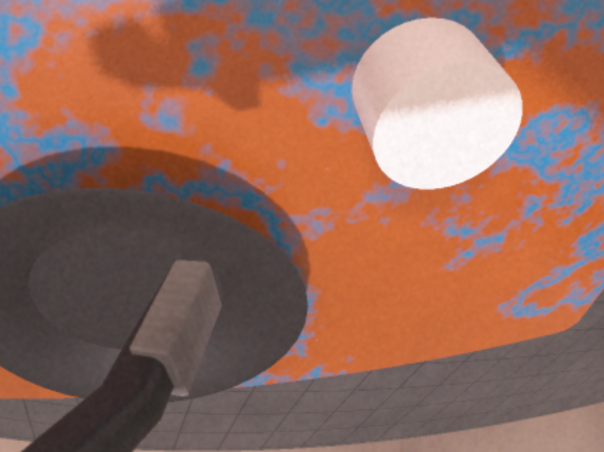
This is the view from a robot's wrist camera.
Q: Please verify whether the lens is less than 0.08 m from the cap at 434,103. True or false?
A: false
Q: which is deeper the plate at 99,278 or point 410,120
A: the plate at 99,278
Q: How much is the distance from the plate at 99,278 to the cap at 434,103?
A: around 0.134 m
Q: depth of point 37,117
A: around 0.135 m
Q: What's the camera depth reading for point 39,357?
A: around 0.203 m
